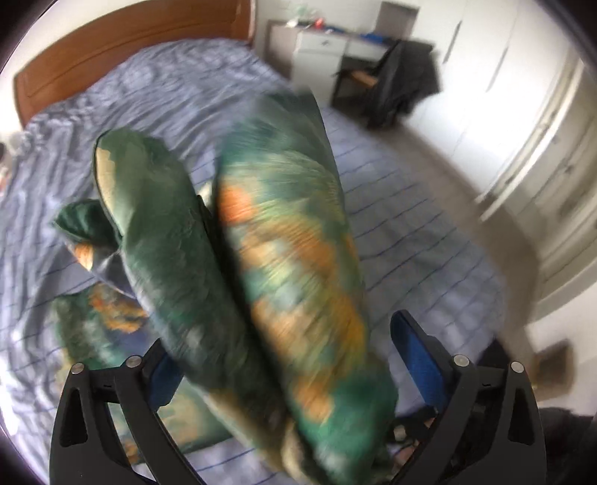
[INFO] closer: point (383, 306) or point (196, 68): point (383, 306)
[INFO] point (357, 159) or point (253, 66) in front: point (357, 159)
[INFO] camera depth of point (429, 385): 6.6cm
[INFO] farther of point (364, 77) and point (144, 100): point (364, 77)
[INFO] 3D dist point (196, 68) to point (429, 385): 134.2cm
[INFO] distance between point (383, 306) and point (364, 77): 201.7cm
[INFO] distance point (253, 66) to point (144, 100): 56.3cm
